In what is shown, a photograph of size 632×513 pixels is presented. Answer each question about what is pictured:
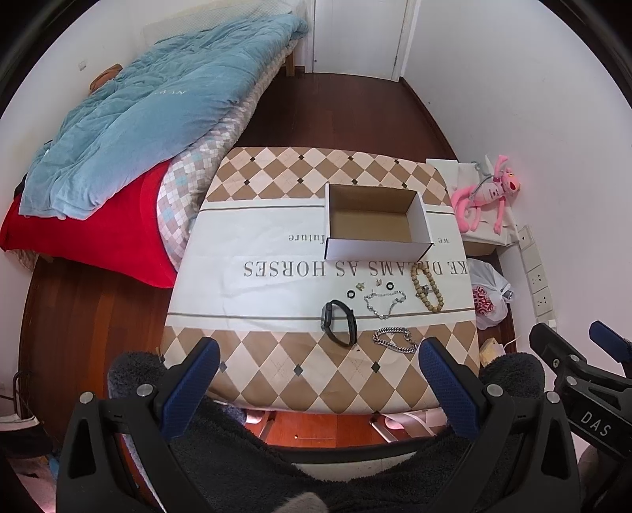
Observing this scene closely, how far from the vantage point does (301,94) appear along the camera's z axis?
154.8 centimetres

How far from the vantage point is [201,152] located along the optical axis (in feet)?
1.74

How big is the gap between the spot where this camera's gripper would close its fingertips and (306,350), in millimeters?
247

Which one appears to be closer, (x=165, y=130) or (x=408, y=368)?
(x=408, y=368)

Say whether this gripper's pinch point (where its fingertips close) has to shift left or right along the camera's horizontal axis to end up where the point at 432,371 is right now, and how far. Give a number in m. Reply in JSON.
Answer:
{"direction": "right", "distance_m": 0.053}

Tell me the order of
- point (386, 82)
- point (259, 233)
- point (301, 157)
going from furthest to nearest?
point (386, 82) → point (301, 157) → point (259, 233)

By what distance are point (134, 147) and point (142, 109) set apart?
0.413 feet

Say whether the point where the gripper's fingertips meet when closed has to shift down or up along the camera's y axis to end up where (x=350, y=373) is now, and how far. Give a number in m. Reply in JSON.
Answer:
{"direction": "down", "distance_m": 0.127}

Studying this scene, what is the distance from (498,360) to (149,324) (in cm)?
112.6

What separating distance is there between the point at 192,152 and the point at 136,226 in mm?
238

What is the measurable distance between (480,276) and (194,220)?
3.117ft

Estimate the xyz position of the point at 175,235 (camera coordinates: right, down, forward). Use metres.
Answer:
(-0.320, -0.074, 0.477)

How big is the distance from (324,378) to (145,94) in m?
1.20

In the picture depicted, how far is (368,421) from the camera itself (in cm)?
66.9

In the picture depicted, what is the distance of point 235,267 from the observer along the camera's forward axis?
0.41 m

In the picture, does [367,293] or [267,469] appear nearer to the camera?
[267,469]

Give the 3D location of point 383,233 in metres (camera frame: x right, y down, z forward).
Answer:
(0.128, -0.067, 0.455)

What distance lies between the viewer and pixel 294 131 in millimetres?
1298

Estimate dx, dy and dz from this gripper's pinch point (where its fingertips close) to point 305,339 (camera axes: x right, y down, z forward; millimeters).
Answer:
(-19, 76, 237)

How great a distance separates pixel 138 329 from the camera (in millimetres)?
771

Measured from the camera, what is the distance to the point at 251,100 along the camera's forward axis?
72.5 cm

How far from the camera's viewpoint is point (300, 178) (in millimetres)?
513

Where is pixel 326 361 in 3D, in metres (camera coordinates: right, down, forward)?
(0.014, 0.144, 0.353)

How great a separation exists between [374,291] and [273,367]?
208mm

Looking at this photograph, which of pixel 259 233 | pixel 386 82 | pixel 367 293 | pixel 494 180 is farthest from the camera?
pixel 386 82

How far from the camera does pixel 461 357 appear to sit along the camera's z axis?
14.03 inches

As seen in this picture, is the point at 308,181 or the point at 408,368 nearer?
the point at 408,368
